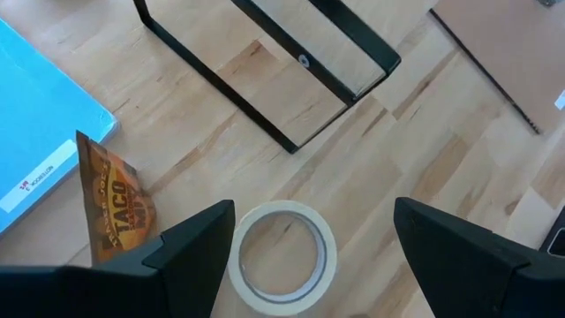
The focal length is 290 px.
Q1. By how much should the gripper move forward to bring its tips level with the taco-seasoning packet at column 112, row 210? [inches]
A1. 2.1

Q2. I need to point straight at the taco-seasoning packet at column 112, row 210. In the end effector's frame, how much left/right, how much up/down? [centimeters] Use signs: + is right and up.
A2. (-11.3, -3.1)

